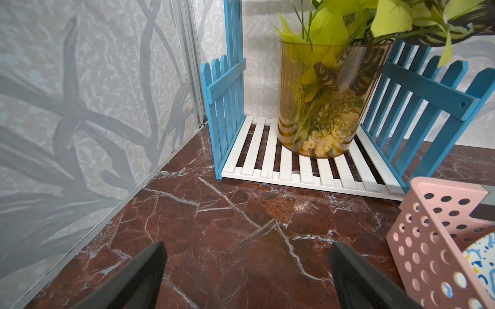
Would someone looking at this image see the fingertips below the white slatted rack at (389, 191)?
Yes.
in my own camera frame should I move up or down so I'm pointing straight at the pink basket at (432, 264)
Looks like down.
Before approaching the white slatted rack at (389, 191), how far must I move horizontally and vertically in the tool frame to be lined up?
Go 20.5 cm right and 7.0 cm down.
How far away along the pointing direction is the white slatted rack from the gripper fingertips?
The white slatted rack: 13.7 cm.
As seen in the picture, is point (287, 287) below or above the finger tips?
Point (287, 287) appears below the finger tips in the picture.
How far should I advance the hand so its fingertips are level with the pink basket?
Estimated 2.2 cm.
